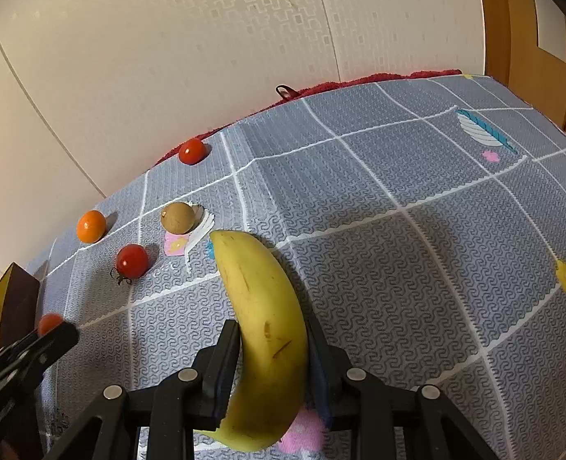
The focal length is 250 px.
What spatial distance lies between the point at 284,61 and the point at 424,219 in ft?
0.873

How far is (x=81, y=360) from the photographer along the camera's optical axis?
0.140 m

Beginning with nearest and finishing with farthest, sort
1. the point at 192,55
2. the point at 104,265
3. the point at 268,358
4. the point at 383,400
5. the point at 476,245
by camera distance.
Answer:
the point at 383,400 → the point at 268,358 → the point at 476,245 → the point at 104,265 → the point at 192,55

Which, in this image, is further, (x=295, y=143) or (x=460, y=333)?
(x=295, y=143)

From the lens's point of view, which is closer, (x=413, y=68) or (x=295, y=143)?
(x=295, y=143)

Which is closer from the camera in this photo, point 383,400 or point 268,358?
point 383,400

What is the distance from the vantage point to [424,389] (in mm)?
60

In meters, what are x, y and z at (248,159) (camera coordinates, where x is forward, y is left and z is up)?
(0.240, 0.033, 0.069)

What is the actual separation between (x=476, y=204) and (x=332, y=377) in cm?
16.6

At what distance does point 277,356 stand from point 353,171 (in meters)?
0.155

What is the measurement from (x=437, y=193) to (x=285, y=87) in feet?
0.774

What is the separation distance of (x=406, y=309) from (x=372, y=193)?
0.089m

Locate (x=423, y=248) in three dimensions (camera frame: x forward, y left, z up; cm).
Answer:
(13.9, -8.7, -0.9)

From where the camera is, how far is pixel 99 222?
0.740 ft

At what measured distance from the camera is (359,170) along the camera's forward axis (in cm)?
19.5

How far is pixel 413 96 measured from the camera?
26.2 centimetres

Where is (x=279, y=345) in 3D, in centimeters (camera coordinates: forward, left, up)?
(9.2, 0.1, -4.5)

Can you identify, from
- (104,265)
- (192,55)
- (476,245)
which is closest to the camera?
(476,245)

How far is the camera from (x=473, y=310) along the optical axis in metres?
0.107

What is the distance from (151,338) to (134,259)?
0.065 metres

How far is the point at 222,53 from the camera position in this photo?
9.93 inches

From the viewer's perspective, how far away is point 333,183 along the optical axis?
192 millimetres

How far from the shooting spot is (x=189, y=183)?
244 mm
